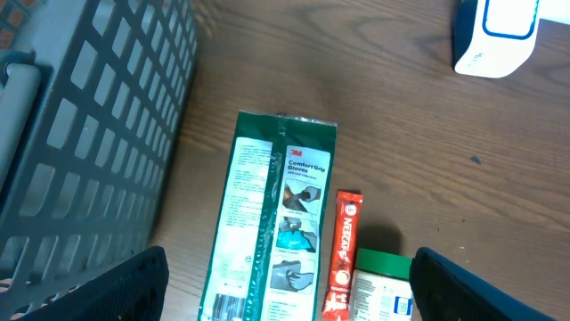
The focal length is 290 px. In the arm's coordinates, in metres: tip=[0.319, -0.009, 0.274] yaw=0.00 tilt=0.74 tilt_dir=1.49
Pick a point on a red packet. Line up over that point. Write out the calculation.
Red packet: at (349, 201)
Where the gripper would land: (268, 248)
Error right in the image ≈ 0.104 m
Error up in the image ≈ 0.060 m
Image right, in the arm's axes = (cos(yaw), sin(yaw)) = (cos(0.00), sin(0.00)) = (1.000, 0.000)
Image up, in the arm's axes = (-sin(yaw), cos(yaw)) = (0.000, 1.000)
Move = error right * image right + error up * image up = 0.104 * (1.000, 0.000) + 0.060 * (0.000, 1.000) = (0.104, 0.060) m
New position = tip + move = (0.319, -0.009) + (0.104, 0.060) = (0.423, 0.051) m
Distance to move = sqrt(0.104^2 + 0.060^2) = 0.120 m
Already lined up (within 0.02 m)? 0.120 >= 0.02, so no
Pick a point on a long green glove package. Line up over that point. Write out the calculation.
Long green glove package: at (262, 279)
Where the gripper would land: (268, 248)
Error right in the image ≈ -0.006 m
Error up in the image ≈ -0.036 m
Image right, in the arm's axes = (cos(yaw), sin(yaw)) = (cos(0.00), sin(0.00)) = (1.000, 0.000)
Image up, in the arm's axes = (-sin(yaw), cos(yaw)) = (0.000, 1.000)
Move = error right * image right + error up * image up = -0.006 * (1.000, 0.000) + (-0.036) * (0.000, 1.000) = (-0.006, -0.036) m
New position = tip + move = (0.319, -0.009) + (-0.006, -0.036) = (0.313, -0.045) m
Distance to move = sqrt((-0.006)^2 + (-0.036)^2) = 0.036 m
Already lined up (within 0.02 m)? 0.036 >= 0.02, so no
